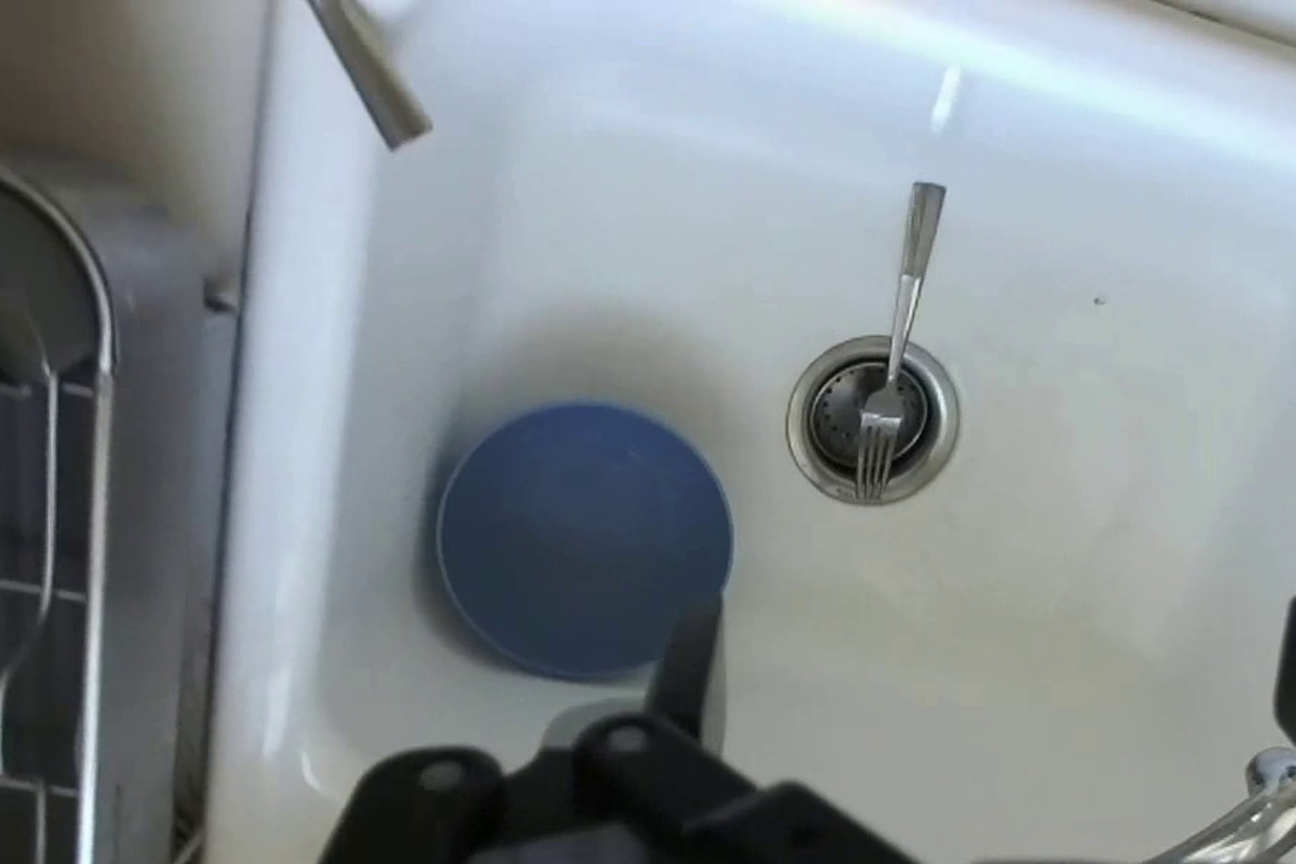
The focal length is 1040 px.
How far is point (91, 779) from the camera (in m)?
0.366
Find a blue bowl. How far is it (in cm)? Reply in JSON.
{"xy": [581, 531], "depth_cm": 61.8}
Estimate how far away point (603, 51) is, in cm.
54.5
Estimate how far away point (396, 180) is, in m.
0.434
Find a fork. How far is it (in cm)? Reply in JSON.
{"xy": [879, 417], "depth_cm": 68.4}
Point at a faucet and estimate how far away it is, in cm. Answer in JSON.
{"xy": [1259, 830], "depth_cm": 39.2}
